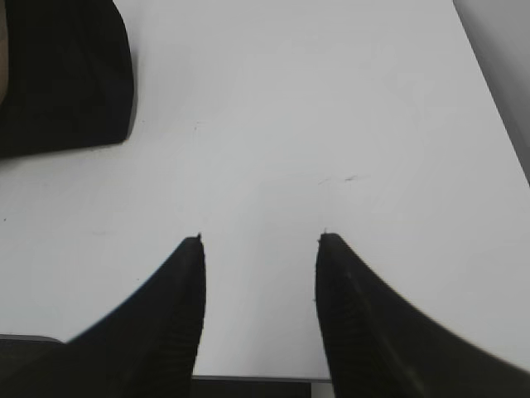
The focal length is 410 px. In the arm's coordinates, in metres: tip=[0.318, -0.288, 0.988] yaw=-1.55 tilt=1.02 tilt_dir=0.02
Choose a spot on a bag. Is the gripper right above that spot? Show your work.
Bag: at (67, 75)
Spot straight below the gripper: (258, 382)
Offset right in the image ≈ -0.158 m
Offset up in the image ≈ 0.226 m
Image right, in the arm's axes = (cos(yaw), sin(yaw)) = (cos(-1.55), sin(-1.55)) = (0.021, -1.000)
Image up, in the arm's axes = (-sin(yaw), cos(yaw)) = (1.000, 0.021)
Move = offset right · image right + offset up · image up = -0.158 · (0.021, -1.000) + 0.226 · (1.000, 0.021) = (0.223, 0.163) m
Goal = tip + move = (0.318, -0.288) + (0.223, 0.163) = (0.541, -0.125) m
Distance to move = √(0.223² + 0.163²) = 0.276 m
Lined up (within 0.02 m)? 0.276 ≥ 0.02, so no
